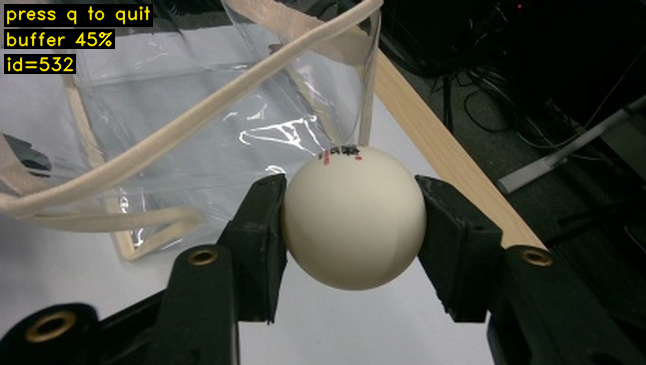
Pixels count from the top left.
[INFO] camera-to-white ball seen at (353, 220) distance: 79 mm
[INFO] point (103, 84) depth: 351 mm
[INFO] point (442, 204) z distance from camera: 81 mm
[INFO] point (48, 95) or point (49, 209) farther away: point (48, 95)
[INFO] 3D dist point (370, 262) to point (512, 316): 31 mm
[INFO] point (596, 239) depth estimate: 1336 mm
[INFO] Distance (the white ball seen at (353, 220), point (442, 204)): 23 mm
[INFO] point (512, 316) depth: 64 mm
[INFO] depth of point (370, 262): 79 mm
